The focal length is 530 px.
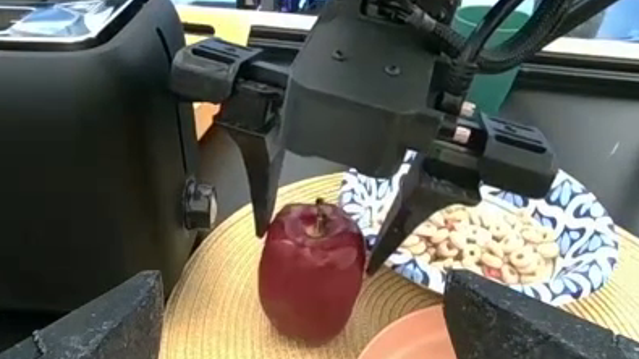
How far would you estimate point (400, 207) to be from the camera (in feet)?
0.884

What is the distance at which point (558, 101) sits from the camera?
636 mm

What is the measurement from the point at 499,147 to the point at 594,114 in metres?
0.440

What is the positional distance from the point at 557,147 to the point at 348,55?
406mm

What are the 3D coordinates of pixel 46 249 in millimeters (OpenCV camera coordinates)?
(-152, 39, 273)

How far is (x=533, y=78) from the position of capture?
670mm

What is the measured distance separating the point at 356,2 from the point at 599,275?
0.744ft

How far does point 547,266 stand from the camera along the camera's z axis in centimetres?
38.2

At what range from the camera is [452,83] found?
0.790ft

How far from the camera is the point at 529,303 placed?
9.1 cm

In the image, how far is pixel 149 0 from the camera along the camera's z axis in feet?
0.967

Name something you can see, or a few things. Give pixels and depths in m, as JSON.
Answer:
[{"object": "woven board", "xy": [222, 345], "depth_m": 0.313}, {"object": "small red apple", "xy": [313, 267], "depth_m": 0.276}]

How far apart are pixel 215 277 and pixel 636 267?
0.997ft

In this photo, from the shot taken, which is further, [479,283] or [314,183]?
[314,183]

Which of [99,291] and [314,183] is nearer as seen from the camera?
[99,291]

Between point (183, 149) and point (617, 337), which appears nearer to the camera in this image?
point (617, 337)

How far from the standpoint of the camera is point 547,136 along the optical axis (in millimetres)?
564

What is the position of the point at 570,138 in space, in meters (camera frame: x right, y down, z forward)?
(0.251, -0.041, 0.565)
